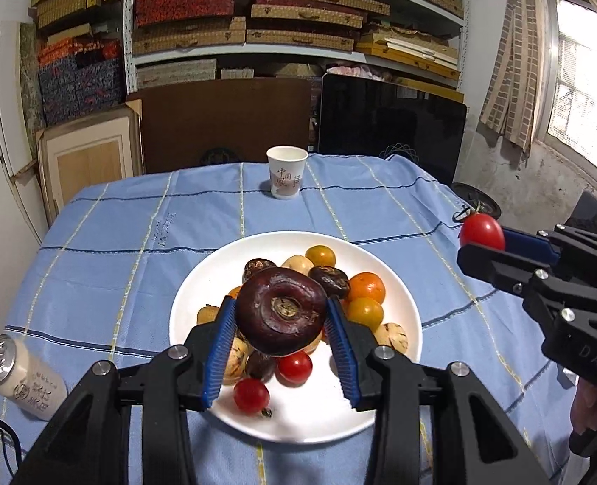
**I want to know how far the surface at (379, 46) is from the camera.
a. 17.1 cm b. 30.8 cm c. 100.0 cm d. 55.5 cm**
c

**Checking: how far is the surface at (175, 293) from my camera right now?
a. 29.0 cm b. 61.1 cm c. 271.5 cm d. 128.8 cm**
a

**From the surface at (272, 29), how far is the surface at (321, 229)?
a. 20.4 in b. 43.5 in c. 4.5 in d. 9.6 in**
b

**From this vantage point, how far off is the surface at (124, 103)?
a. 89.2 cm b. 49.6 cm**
a

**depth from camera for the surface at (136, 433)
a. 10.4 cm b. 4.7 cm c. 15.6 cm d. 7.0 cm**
c

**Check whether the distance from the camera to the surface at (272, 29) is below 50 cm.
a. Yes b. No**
b

